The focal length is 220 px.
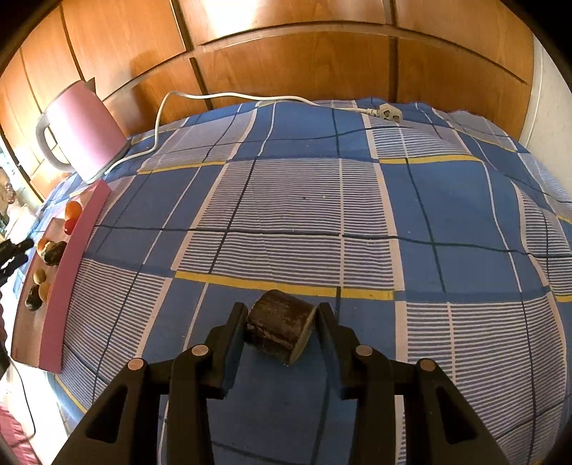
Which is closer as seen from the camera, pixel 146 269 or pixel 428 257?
pixel 428 257

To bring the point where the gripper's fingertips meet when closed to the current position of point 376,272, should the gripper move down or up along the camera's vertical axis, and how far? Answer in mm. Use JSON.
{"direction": "up", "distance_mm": 21}

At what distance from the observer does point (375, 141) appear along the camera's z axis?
0.690 ft

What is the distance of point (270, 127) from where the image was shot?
279mm

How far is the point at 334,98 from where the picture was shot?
34.2 cm

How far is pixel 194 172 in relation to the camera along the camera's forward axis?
0.806 ft

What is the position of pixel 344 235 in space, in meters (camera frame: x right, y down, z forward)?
(0.047, -0.011, 0.158)

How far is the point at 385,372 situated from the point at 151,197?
28.2 cm

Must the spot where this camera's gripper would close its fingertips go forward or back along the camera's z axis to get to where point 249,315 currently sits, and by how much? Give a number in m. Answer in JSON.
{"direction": "back", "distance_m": 0.022}

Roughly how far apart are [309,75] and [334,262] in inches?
14.52

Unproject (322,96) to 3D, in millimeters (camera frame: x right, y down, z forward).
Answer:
(79, -294, 342)

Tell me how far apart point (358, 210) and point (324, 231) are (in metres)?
0.036

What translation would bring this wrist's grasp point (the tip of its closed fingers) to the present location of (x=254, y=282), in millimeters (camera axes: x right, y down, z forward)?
(-20, -14, 17)

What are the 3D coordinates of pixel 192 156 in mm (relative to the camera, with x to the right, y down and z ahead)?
(-124, -129, 270)

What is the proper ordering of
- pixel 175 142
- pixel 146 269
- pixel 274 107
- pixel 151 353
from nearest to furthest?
pixel 151 353
pixel 146 269
pixel 274 107
pixel 175 142

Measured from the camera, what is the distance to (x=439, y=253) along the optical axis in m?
0.134

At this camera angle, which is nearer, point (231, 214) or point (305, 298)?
point (305, 298)

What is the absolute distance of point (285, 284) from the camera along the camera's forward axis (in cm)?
14.2

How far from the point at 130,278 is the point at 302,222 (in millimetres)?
161

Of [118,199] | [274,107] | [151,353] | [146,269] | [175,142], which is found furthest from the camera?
[175,142]

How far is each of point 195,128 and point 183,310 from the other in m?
0.341

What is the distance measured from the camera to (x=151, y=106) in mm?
383

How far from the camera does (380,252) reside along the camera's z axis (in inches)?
5.67

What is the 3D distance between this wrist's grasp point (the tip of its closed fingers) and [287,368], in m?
0.036

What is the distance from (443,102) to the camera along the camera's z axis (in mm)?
273

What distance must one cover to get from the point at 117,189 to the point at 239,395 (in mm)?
336

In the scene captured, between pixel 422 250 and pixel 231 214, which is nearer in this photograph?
pixel 422 250
